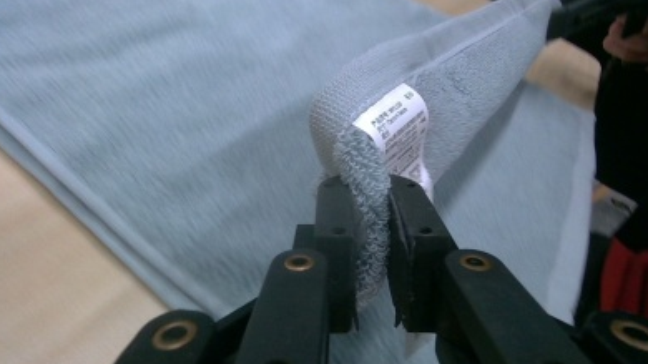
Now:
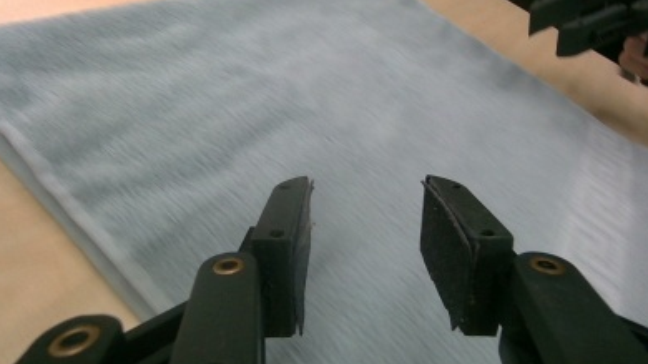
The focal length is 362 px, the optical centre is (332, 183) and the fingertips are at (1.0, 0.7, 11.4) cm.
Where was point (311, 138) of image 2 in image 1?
[206, 43]
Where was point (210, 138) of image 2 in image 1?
[103, 36]
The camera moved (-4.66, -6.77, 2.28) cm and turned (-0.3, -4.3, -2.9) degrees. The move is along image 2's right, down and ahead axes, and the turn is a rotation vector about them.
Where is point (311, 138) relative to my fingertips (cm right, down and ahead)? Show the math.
In image 1: (206, 43)
Lens distortion: small
Corrected for the turn = (206, 43) rotated by (0.3, 4.3, 2.9) degrees = (243, 39)
Shift in y = 39 - 138 = -99 px
Pixels from centre = 39 - 183 = -144 px
Depth = (focal length * move down - pixels from centre * move ahead) / shift = (362 * (-6.77) - (-144) * 2.28) / (-99) = (-2450.74 - (-328.32)) / (-99) = -2122.42 / (-99) = 21.4 cm
Right of the camera = (x - centre x) * depth / focal length = (311 - 332) * 21.4 / 362 = -1.2 cm
Down from the camera = (y - centre y) * depth / focal length = (138 - 183) * 21.4 / 362 = -2.7 cm
From the fingertips = (right, down, depth) - fingertips = (-1.2, -2.7, 21.4) - (1.0, 0.7, 11.4) = (-2.2, -3.4, 10.0) cm
Between the fingers? no
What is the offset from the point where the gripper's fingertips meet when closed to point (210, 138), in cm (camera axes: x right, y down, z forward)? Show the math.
In image 1: (103, 36)
Lens distortion: small
Corrected for the turn = (103, 36) rotated by (0.3, 4.3, 2.9) degrees = (146, 30)
Shift in y = 30 - 138 = -108 px
Pixels from centre = 30 - 183 = -153 px
Depth = (focal length * move down - pixels from centre * move ahead) / shift = (362 * (-6.77) - (-153) * 2.28) / (-108) = (-2450.74 - (-348.84)) / (-108) = -2101.9 / (-108) = 19.5 cm
Right of the camera = (x - centre x) * depth / focal length = (210 - 332) * 19.5 / 362 = -6.6 cm
Down from the camera = (y - centre y) * depth / focal length = (138 - 183) * 19.5 / 362 = -2.4 cm
From the fingertips = (right, down, depth) - fingertips = (-6.6, -2.4, 19.5) - (1.0, 0.7, 11.4) = (-7.6, -3.1, 8.1) cm
Between the fingers? no
